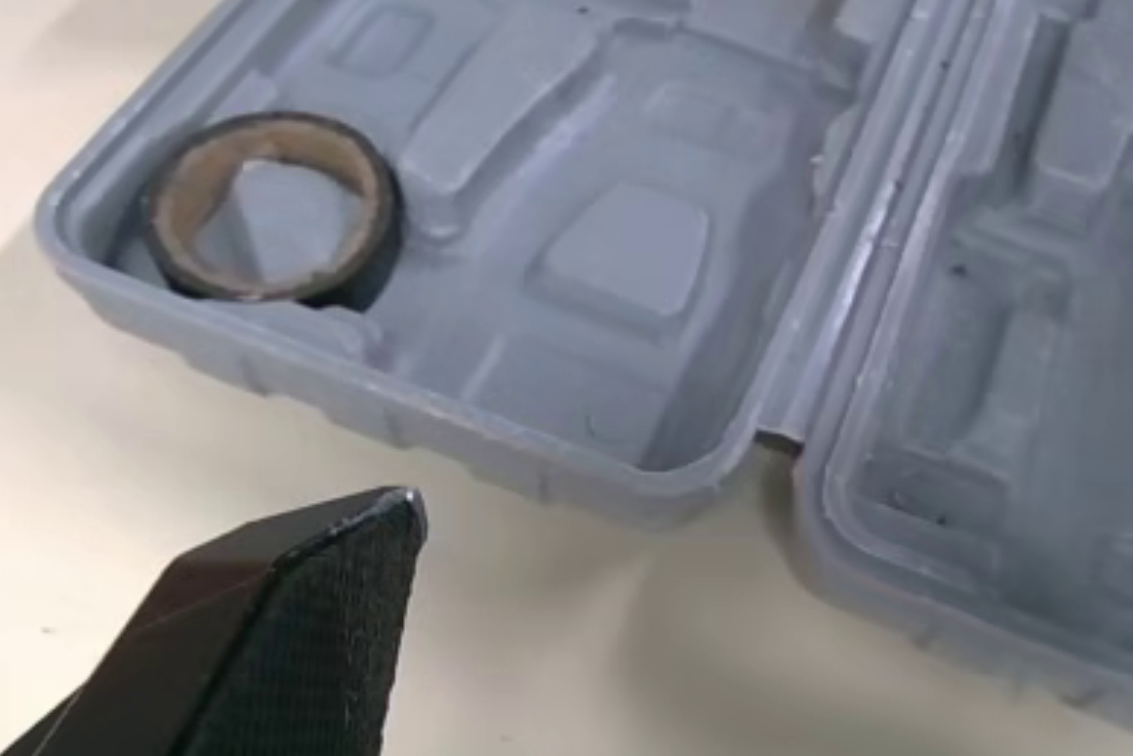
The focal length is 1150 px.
breadth of the black tape roll near (188,189): 1.7 in.
the black tape roll near (188,189) camera distance: 7.9 in.
